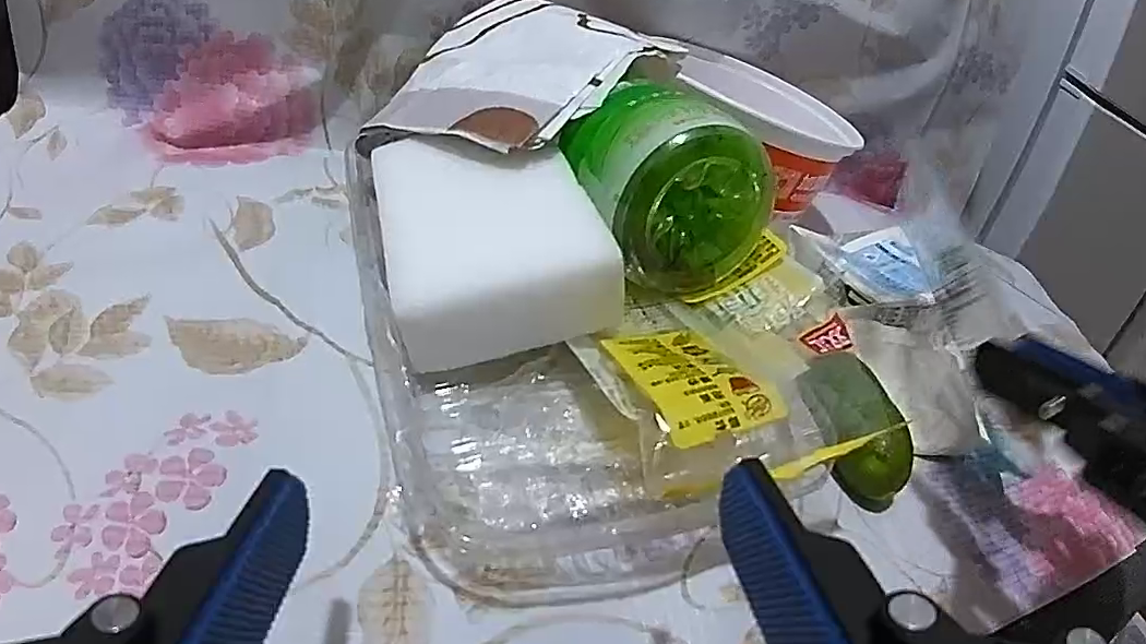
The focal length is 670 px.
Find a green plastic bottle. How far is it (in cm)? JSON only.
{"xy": [680, 181], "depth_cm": 21.3}
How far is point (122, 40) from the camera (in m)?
0.33
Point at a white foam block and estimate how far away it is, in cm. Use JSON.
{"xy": [499, 250], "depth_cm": 20.3}
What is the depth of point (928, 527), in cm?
21.1
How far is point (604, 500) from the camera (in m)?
0.19
